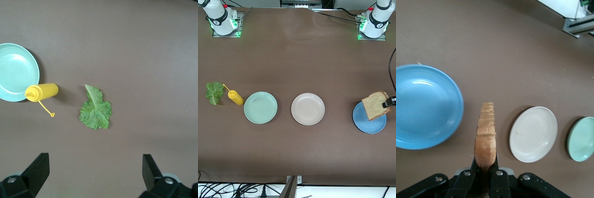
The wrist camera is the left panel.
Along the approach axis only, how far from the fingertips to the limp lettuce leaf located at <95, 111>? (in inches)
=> 15.7
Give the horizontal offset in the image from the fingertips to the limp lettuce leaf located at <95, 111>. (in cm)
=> left 3.0
